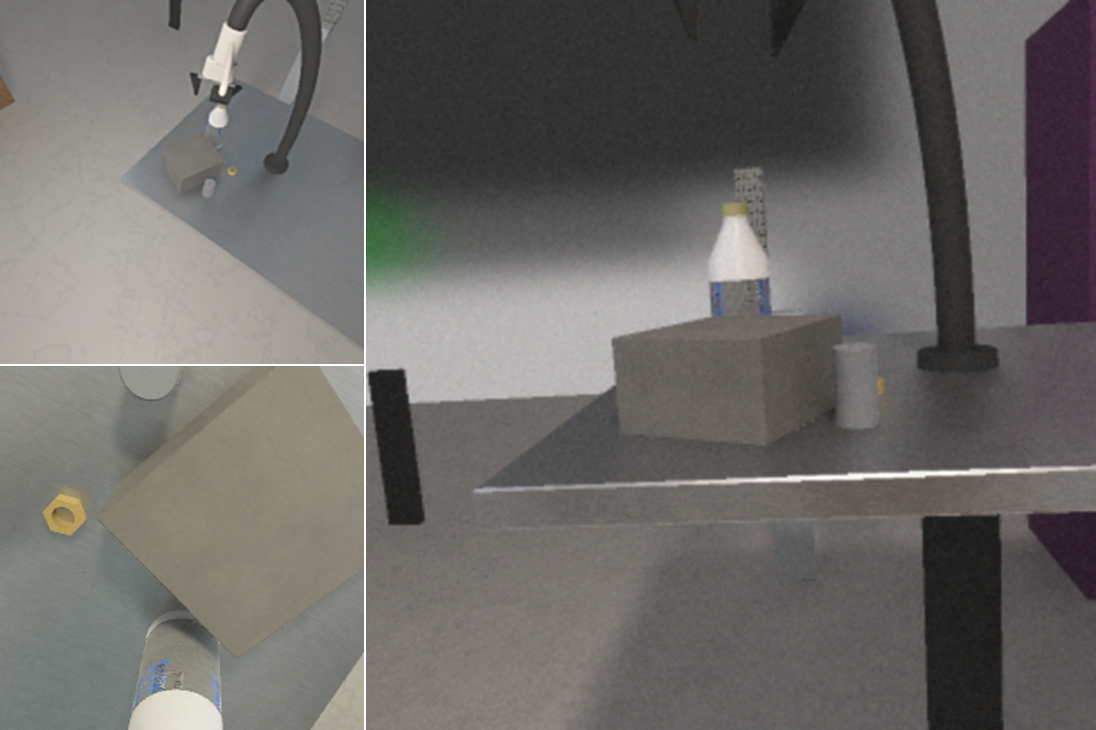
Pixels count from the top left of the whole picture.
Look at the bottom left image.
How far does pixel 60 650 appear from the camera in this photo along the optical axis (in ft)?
1.599

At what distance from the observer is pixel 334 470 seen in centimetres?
33.3

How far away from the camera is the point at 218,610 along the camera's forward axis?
373 mm

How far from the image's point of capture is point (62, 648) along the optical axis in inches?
19.17

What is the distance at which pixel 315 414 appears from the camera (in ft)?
1.056

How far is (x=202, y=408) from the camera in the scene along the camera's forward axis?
407mm

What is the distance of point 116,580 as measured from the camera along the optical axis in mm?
460

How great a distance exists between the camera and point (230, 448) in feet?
1.091
